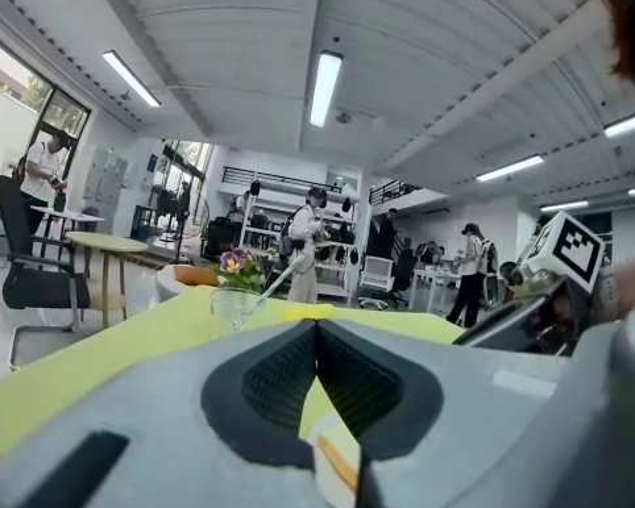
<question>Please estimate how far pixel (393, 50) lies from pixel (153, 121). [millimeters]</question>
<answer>4567 mm</answer>
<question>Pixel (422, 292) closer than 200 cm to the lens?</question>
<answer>nope</answer>
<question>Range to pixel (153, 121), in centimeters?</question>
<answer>285.2 cm</answer>
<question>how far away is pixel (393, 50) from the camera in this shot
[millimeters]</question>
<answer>1236 mm</answer>
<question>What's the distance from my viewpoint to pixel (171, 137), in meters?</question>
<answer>3.068 m</answer>
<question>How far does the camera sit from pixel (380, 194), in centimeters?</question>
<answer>554.7 cm</answer>
